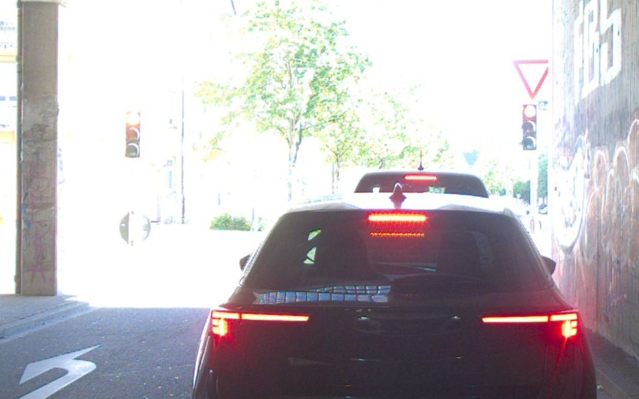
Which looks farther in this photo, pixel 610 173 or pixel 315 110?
pixel 315 110

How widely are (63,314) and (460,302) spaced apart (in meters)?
10.5

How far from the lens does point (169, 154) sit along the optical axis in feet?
197

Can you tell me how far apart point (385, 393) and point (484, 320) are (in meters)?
0.49

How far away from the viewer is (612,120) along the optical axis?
11142mm

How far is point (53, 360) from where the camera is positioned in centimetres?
1036

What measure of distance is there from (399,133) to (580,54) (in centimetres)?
6346

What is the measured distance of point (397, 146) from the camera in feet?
255

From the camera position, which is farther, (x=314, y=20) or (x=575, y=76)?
(x=314, y=20)

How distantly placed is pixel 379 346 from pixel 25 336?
8689mm

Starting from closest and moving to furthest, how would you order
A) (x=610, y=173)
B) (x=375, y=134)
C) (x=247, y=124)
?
(x=610, y=173)
(x=247, y=124)
(x=375, y=134)

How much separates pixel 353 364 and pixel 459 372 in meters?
0.44

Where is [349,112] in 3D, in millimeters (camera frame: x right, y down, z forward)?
(1654, -4551, 59239)

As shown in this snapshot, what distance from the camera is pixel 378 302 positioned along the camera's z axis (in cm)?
430

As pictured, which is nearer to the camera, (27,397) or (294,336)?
(294,336)

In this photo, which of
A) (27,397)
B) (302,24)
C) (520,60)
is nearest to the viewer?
(27,397)

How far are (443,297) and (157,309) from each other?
11.2 metres

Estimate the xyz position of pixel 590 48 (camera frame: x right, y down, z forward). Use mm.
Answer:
(3182, -1698, 12379)

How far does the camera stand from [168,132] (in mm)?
60044

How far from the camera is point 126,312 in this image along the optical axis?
14620 mm

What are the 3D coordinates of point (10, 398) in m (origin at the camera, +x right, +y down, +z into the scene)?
(-2.31, 1.43, 8.43)

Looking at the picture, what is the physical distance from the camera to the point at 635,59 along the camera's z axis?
393 inches

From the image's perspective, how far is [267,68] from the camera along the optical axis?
5371cm
